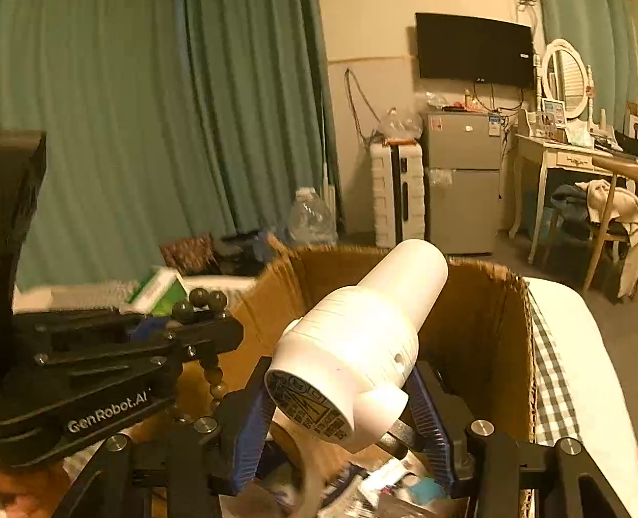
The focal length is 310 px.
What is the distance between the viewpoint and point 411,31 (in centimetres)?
144.9

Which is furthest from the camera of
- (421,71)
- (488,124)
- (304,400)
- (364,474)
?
(421,71)

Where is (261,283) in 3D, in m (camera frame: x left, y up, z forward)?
(0.052, -0.022, 0.282)

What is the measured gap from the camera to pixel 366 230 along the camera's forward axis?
210.2 centimetres

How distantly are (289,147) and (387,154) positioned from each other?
2.561 ft

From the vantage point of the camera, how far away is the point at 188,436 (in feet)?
0.228

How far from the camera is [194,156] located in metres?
1.966

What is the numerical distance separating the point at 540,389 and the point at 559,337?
0.104 m

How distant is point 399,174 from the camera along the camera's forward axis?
1.507m

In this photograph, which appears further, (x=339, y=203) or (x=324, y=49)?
(x=339, y=203)

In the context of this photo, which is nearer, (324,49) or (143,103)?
(143,103)

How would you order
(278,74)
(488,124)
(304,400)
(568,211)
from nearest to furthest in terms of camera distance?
(304,400)
(568,211)
(488,124)
(278,74)

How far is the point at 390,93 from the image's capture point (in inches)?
65.76

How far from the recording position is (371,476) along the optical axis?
212mm

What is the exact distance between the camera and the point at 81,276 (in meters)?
1.048

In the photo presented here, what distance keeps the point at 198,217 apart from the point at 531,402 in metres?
2.177

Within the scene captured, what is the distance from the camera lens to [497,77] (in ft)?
4.593

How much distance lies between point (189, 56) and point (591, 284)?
2.819m

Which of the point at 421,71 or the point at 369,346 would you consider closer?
the point at 369,346

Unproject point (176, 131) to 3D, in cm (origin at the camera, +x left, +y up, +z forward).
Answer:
(91.8, 82.5, 175.3)

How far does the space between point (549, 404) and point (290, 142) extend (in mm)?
2010

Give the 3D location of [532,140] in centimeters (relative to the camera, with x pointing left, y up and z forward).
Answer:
(-111.1, 66.2, 130.9)
